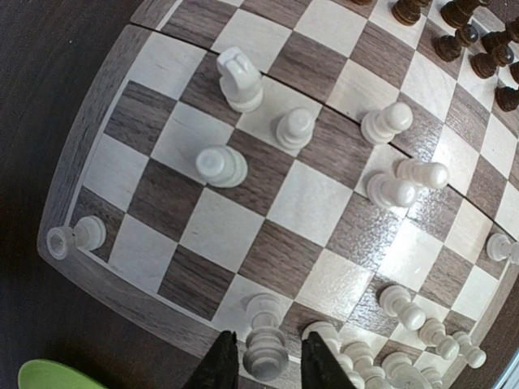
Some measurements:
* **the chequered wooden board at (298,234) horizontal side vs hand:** right
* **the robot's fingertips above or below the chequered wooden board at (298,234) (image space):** below
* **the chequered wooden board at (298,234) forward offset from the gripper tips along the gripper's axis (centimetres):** 4.3
